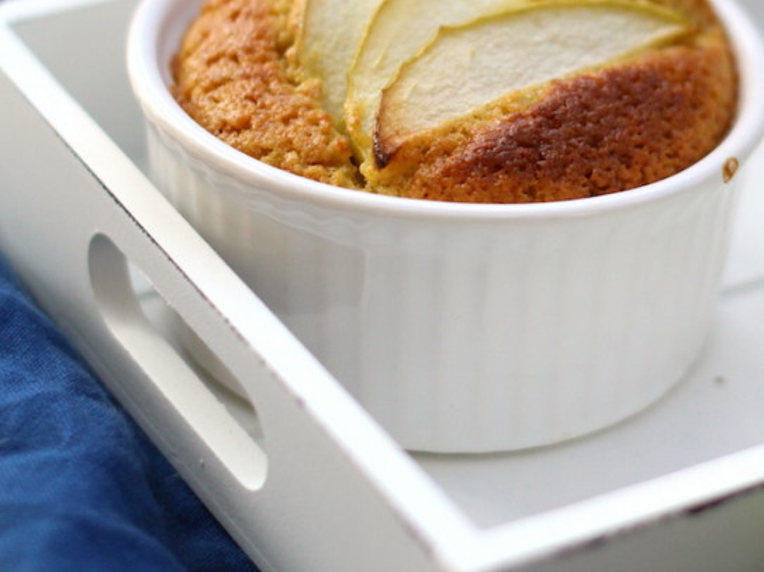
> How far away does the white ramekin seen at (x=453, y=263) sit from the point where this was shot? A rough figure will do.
0.39 metres
